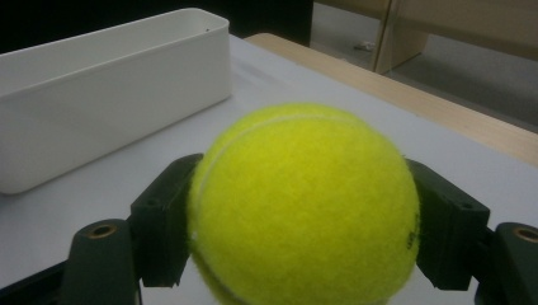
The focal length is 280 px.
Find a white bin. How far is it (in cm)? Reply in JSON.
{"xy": [98, 87], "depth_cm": 25.3}
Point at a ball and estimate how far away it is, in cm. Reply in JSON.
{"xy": [303, 200], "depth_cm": 6.8}
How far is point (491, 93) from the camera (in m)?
1.60
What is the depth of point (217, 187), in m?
0.07
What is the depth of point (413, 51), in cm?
189.7
